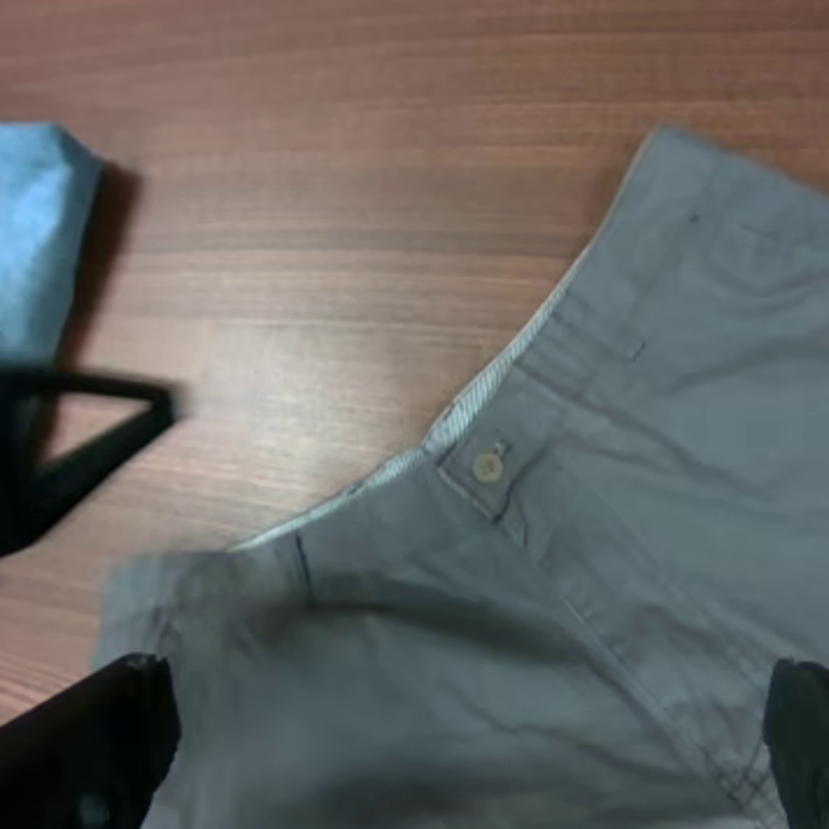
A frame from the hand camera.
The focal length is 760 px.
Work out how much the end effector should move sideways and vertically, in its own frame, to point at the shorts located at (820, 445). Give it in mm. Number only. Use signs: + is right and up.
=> (157, -82)
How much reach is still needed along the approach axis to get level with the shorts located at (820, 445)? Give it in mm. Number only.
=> 234
